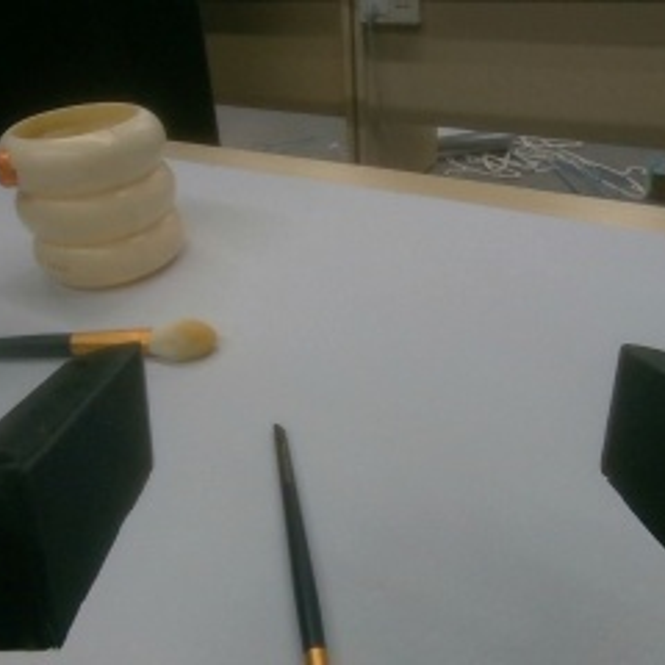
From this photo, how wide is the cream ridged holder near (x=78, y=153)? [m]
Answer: Approx. 0.097 metres.
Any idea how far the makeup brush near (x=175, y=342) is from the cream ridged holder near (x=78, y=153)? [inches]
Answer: Approx. 5.0 inches.
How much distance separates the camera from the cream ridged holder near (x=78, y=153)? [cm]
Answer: Approx. 34.5 centimetres.
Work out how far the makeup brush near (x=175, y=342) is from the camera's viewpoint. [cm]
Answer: Approx. 32.2 centimetres.
